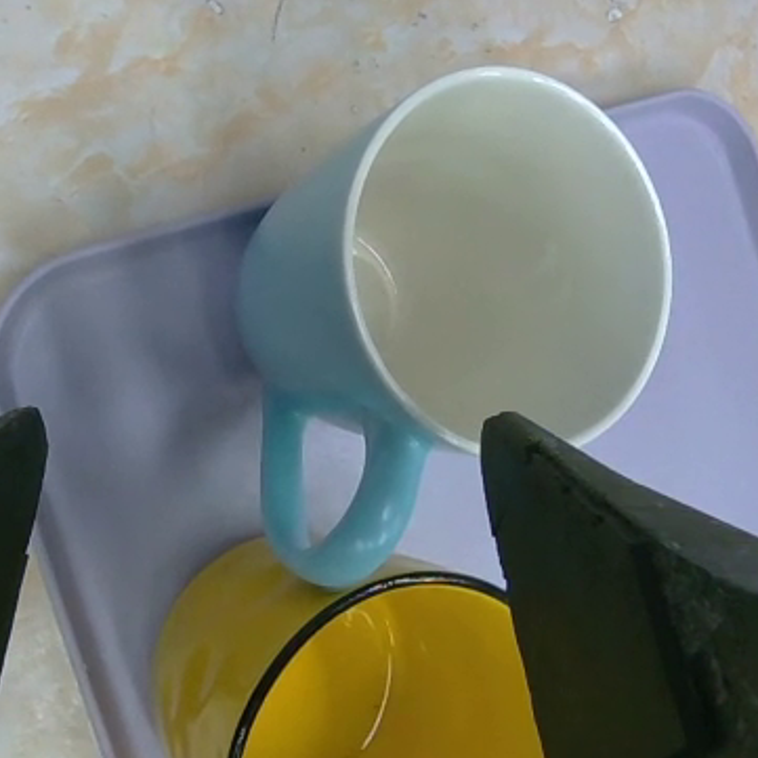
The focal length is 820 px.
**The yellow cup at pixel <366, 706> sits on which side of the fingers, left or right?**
That's right.

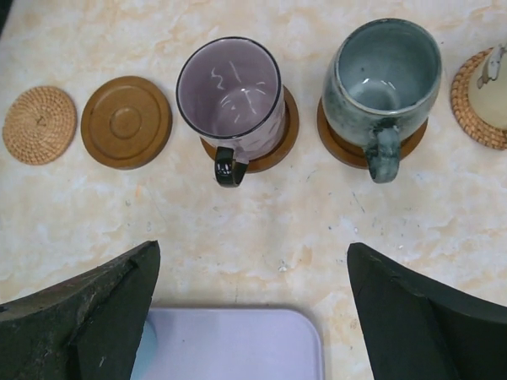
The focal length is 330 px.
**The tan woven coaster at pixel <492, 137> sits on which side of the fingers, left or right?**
That's right.

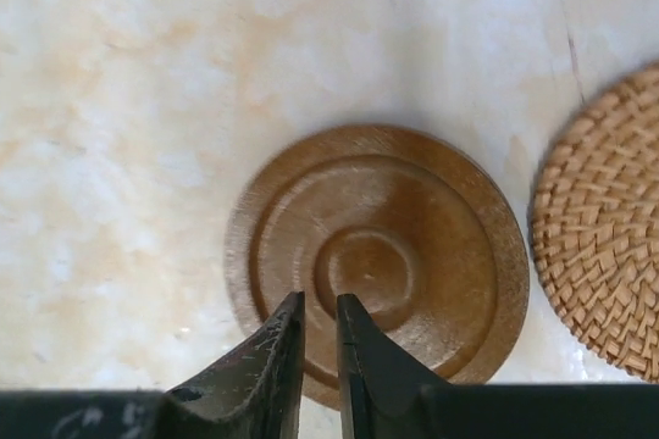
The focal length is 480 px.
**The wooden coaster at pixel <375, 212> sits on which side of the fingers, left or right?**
That's right.

